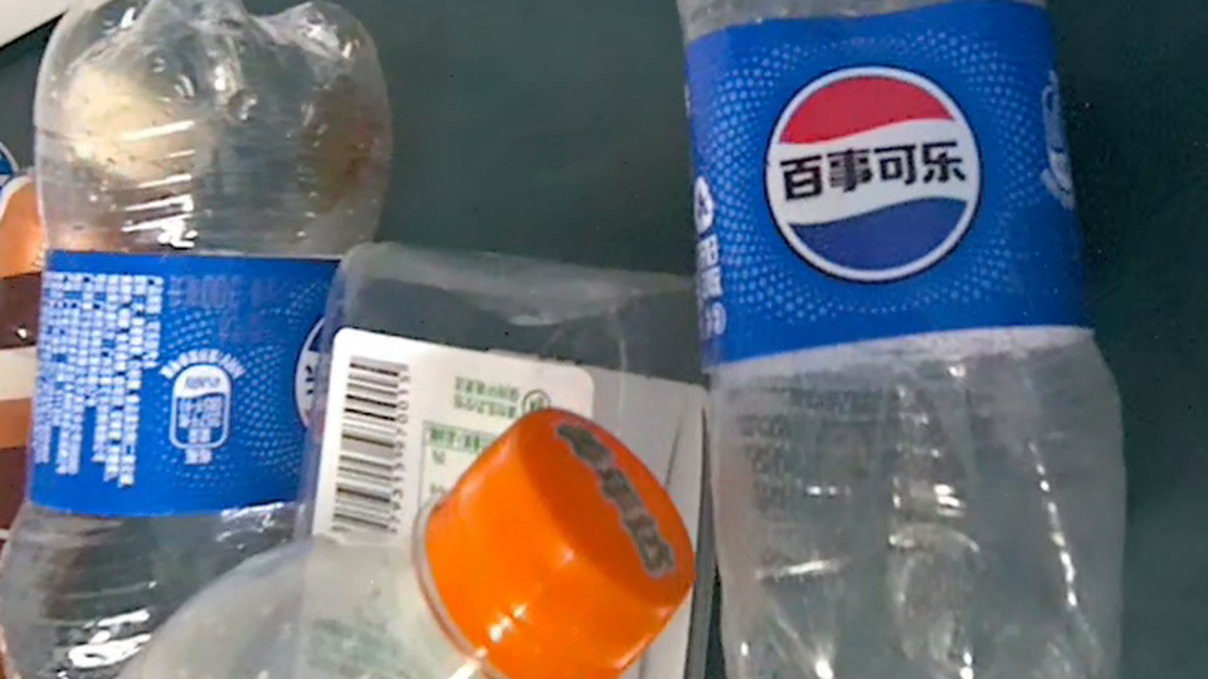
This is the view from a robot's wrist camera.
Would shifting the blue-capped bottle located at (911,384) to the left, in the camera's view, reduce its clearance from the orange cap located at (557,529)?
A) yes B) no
A) yes

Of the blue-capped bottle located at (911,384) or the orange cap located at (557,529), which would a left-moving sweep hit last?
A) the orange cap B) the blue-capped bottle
A) the orange cap

